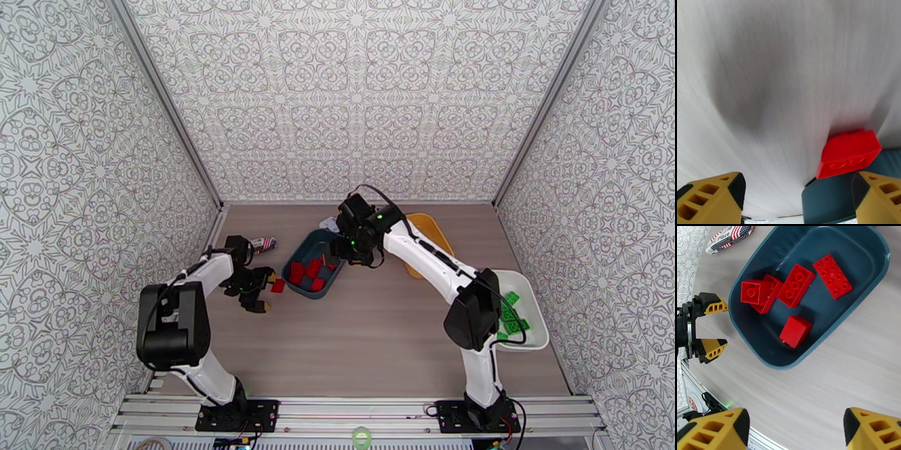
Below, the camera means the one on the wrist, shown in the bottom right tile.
Compared with the jaws, the teal tray at column 859, row 255 is off to the right.
The vertical component of the teal tray at column 859, row 255's offset from the gripper axis, in the wrist image, is 10.9 cm up.
